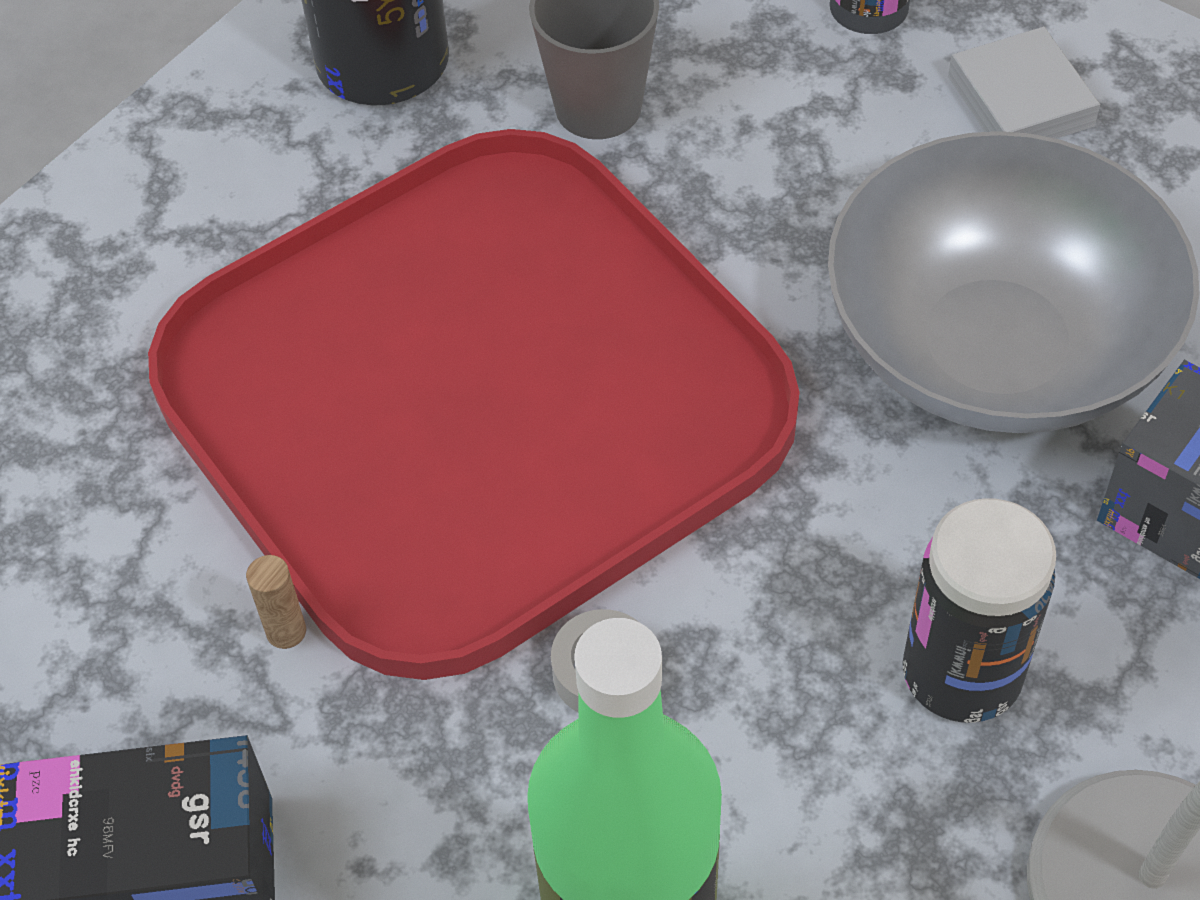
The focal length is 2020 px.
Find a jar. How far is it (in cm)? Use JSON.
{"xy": [979, 609], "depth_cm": 91.1}
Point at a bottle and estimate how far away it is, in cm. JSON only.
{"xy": [624, 784], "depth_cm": 73.8}
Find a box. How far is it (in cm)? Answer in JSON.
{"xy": [1024, 86], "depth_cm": 121.6}
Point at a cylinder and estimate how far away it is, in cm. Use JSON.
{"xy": [276, 601], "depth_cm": 99.9}
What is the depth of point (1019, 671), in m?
0.968
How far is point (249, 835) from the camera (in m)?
0.906
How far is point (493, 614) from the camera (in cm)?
104.3
